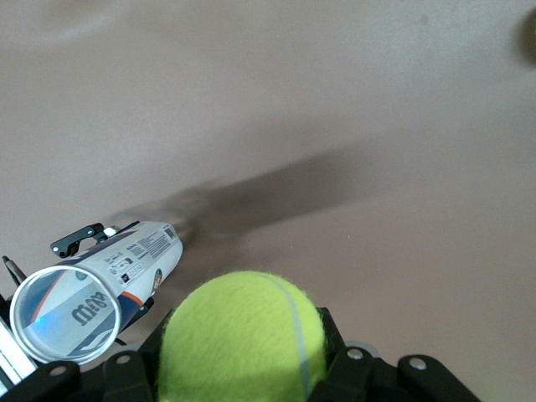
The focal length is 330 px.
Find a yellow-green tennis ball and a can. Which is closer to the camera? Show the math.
Yellow-green tennis ball: pixel (244, 339), depth ≈ 11.3 cm
Can: pixel (71, 307), depth ≈ 29.1 cm
Depths: 11.3 < 29.1
Answer: yellow-green tennis ball
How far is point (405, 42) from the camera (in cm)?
38.4
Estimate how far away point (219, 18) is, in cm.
41.5
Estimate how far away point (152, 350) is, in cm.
11.9
